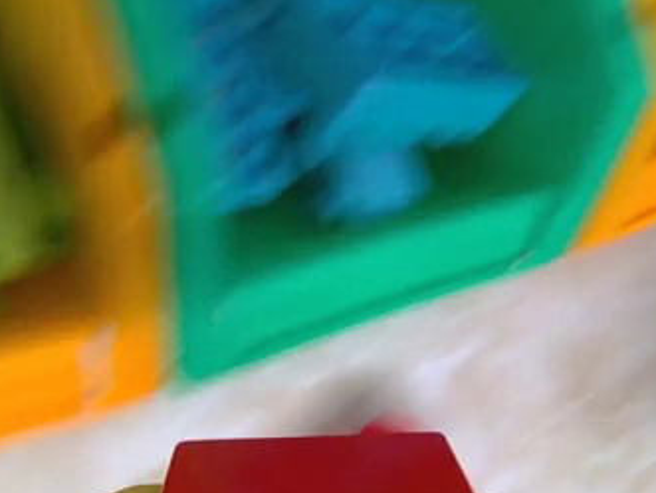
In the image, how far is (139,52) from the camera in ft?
0.457

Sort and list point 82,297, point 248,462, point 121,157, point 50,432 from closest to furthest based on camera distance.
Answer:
point 248,462 < point 121,157 < point 82,297 < point 50,432

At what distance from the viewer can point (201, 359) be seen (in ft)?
0.584

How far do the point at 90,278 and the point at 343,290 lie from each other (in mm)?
60

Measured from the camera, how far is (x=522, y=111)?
21.6 centimetres

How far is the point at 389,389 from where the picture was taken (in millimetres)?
241

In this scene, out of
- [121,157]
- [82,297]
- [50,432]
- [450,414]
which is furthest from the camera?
[450,414]

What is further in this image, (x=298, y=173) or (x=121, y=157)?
(x=298, y=173)

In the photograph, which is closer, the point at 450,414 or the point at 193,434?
the point at 193,434

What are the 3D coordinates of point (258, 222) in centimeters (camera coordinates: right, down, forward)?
(-1.9, -0.6, 20.8)

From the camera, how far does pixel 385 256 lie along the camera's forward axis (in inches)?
7.64

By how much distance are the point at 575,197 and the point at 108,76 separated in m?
0.128

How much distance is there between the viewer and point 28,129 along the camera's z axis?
0.178 meters

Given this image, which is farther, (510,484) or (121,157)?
(510,484)

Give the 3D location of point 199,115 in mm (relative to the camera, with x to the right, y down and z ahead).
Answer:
(-24, -24, 143)

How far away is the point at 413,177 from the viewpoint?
0.693 ft

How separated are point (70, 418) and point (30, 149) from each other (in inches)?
2.44

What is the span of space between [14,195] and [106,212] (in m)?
0.044

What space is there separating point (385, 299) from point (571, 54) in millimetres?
77

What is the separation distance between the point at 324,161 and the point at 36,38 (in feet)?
0.271

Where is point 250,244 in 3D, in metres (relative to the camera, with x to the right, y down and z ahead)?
(-0.020, 0.000, 0.197)

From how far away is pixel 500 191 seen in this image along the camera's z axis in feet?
0.708

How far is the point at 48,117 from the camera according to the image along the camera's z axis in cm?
16.0
